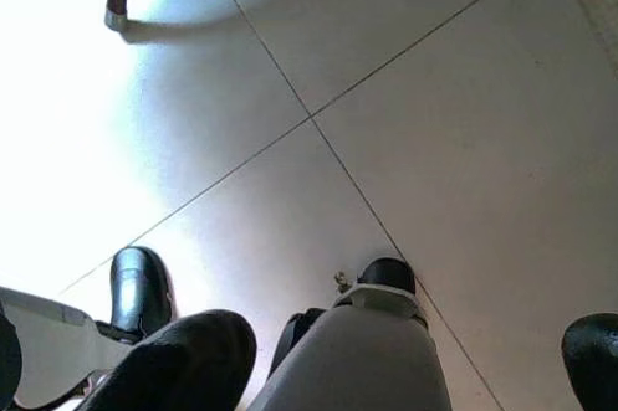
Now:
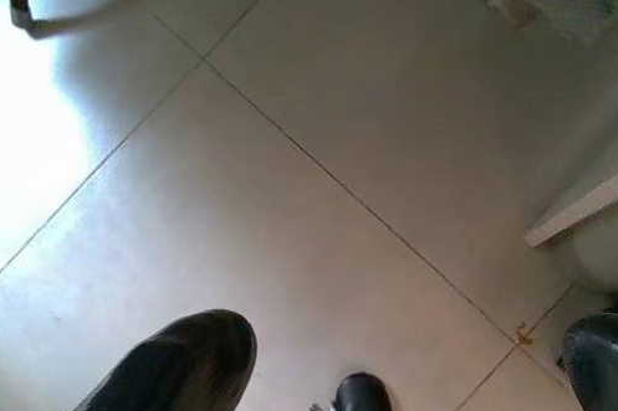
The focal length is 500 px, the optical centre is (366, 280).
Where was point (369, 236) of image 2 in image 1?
[450, 366]
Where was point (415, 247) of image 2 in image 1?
[494, 390]
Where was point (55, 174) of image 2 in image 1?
[124, 207]
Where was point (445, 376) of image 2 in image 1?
out of view
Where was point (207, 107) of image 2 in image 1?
[306, 177]
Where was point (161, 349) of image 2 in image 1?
on the gripper
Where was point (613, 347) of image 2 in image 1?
on the gripper
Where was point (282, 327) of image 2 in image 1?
out of view
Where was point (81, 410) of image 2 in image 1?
on the gripper
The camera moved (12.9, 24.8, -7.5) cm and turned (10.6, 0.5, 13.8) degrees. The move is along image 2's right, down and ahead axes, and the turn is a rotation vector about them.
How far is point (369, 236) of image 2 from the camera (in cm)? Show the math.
Same point in image 1: (450, 366)
Lens distortion: small
Corrected for the turn = (450, 366) rotated by (-10.6, -0.5, -13.8) degrees = (480, 441)
Parallax in y = 441 - 236 = 205 px
Pixels from centre = 441 - 280 = 161 px
Depth = (focal length * move down - pixels from centre * move ahead) / parallax = (500 * 24.8 - 161 * (-7.5)) / 205 = (12400 - (-1207.5)) / 205 = 13607.5 / 205 = 66.4 cm
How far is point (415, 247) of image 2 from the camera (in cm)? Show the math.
Same point in image 1: (494, 390)
Lens distortion: small
Corrected for the turn = (494, 390) rotated by (-10.6, -0.5, -13.8) degrees = (531, 455)
Parallax in y = 455 - 247 = 208 px
Pixels from centre = 455 - 280 = 175 px
Depth = (focal length * move down - pixels from centre * move ahead) / parallax = (500 * 24.8 - 175 * (-7.5)) / 208 = (12400 - (-1312.5)) / 208 = 13712.5 / 208 = 65.9 cm
